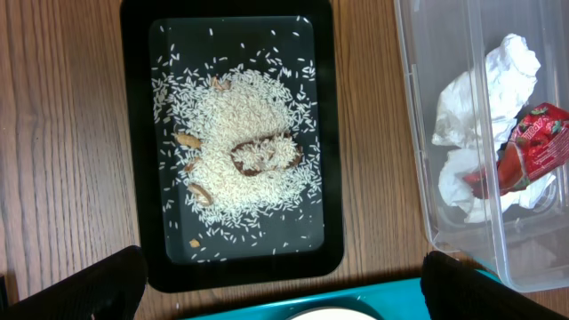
**Question:** Quick one: fingertip distance to the red wrapper? Answer in a sentence.
**Answer:** Distance from the claw tips to the red wrapper is estimated at 0.346 m.

